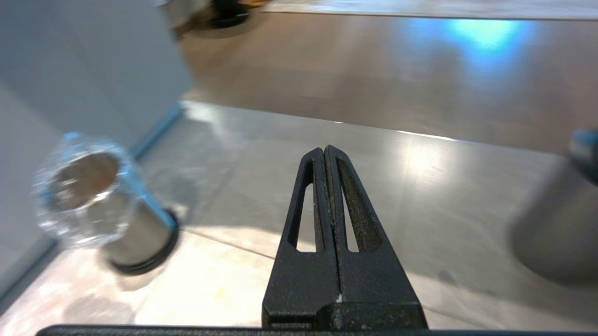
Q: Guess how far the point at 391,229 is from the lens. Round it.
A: Approximately 84 cm.
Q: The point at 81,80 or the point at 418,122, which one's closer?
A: The point at 81,80.
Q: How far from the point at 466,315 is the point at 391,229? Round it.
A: Approximately 26 cm.
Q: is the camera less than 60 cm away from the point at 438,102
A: No.
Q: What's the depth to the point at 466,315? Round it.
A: Approximately 68 cm.
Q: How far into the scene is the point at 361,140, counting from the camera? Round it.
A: Approximately 108 cm.
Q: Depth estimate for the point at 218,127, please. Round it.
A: Approximately 123 cm.
